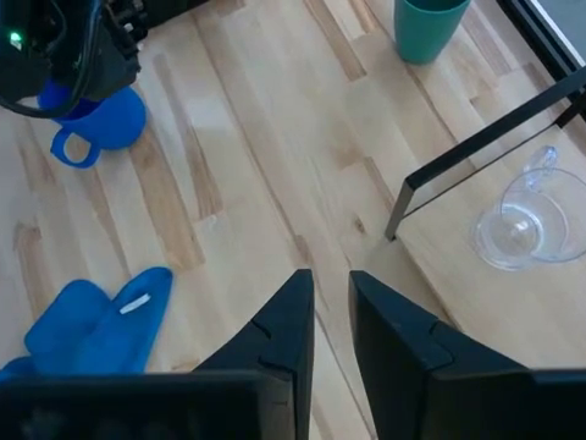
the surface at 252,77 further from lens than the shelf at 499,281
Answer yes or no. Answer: Yes.
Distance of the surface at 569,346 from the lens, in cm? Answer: Somewhere near 34.1 cm.
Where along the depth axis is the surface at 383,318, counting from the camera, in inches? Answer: 3.1 in.
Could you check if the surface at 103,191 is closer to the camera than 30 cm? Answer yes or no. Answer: No.
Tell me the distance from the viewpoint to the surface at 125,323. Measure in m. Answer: Approximately 0.430 m.
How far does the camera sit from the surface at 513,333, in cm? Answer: 35.0 cm from the camera.
